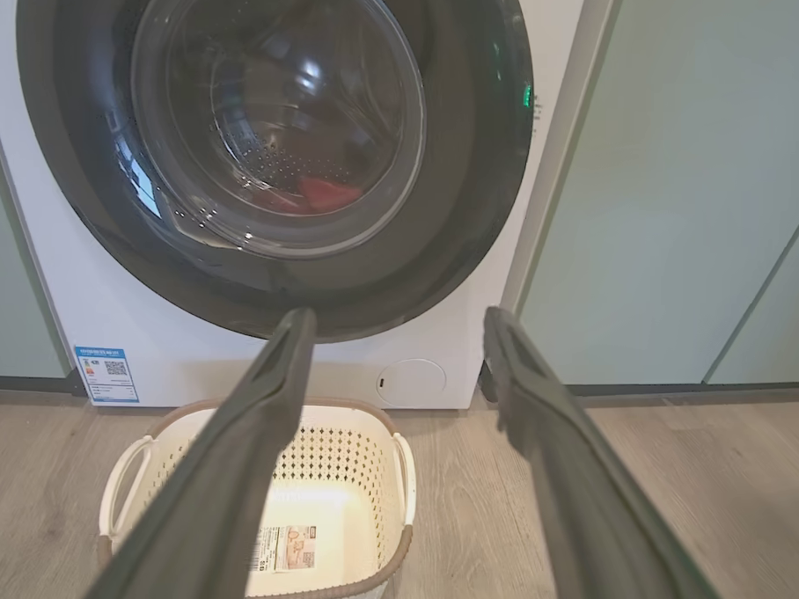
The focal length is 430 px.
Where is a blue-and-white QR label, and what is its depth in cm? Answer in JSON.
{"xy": [107, 375], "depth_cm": 62.8}
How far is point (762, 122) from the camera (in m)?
0.534
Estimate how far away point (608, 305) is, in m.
0.664
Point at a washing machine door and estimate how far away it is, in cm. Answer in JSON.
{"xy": [466, 195], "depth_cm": 48.5}
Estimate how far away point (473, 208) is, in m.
0.479
